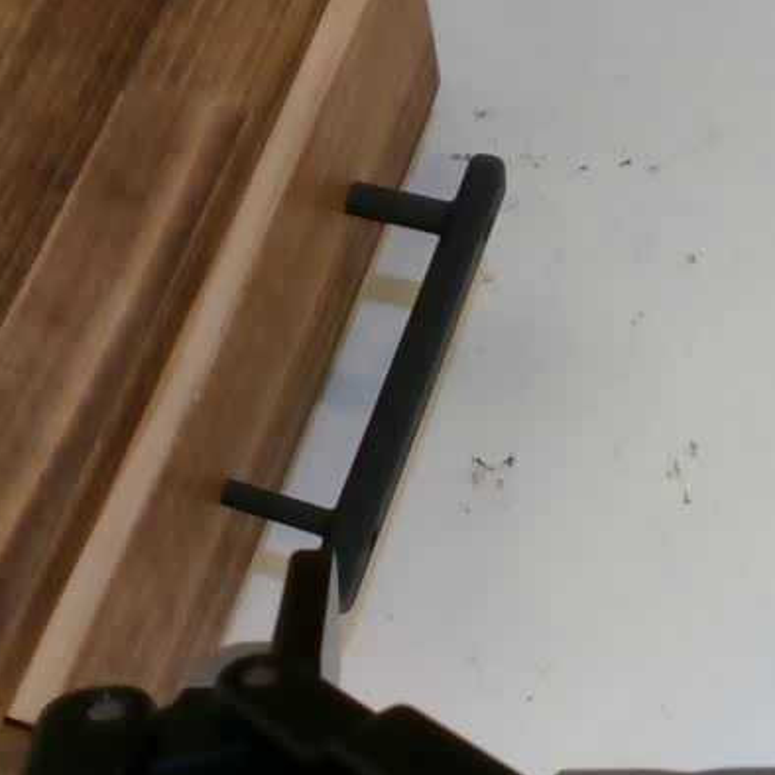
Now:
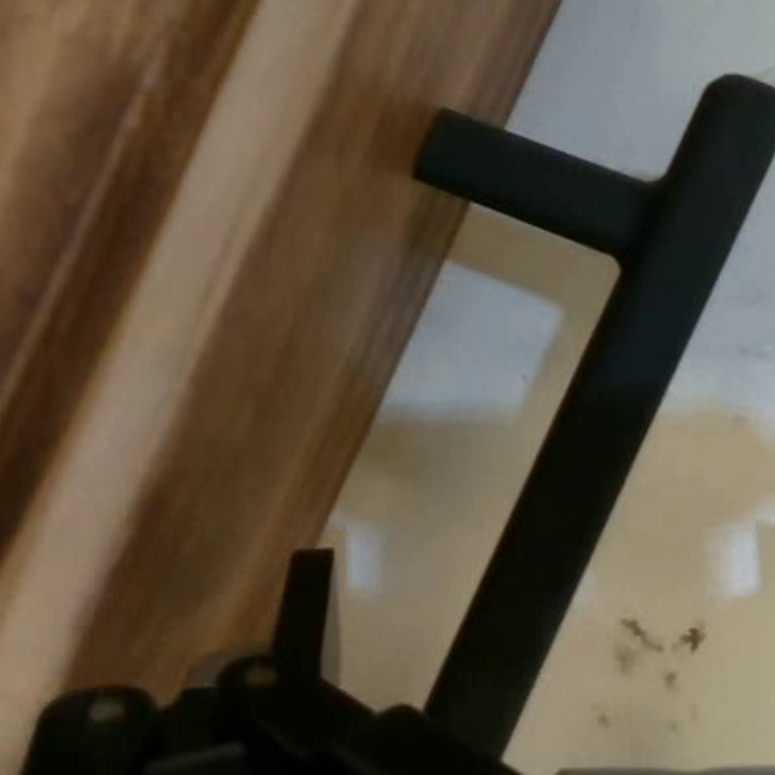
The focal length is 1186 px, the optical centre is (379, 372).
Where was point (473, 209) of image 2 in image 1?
[377, 273]
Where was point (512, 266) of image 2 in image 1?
[400, 297]
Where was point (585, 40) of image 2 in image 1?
[428, 191]
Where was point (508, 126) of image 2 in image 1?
[392, 233]
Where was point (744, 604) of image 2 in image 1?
[534, 440]
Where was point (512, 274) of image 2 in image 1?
[400, 301]
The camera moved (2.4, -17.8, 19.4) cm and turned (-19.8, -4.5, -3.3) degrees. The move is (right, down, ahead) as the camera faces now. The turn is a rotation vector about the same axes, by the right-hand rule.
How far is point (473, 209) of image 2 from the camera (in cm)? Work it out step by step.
Match in image 1: (377, 273)
Lens distortion: small
Without the rotation = (377, 273) rotated by (19.8, 4.5, 3.3) degrees = (495, -168)
Parallax in y = -168 - 209 = -377 px
Pixels from centre = -168 - 372 = -540 px
Depth = (focal length * move down - pixels from centre * move ahead) / parallax = (1186 * (-17.8) - (-540) * 19.4) / (-377) = (-21110.8 - (-10476)) / (-377) = -10634.8 / (-377) = 28.2 cm
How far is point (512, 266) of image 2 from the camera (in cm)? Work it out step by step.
Match in image 1: (400, 297)
Lens distortion: small
Without the rotation = (400, 297) rotated by (19.8, 4.5, 3.3) degrees = (518, -139)
Parallax in y = -139 - 266 = -405 px
Pixels from centre = -139 - 372 = -511 px
Depth = (focal length * move down - pixels from centre * move ahead) / parallax = (1186 * (-17.8) - (-511) * 19.4) / (-405) = (-21110.8 - (-9913.4)) / (-405) = -11197.4 / (-405) = 27.6 cm
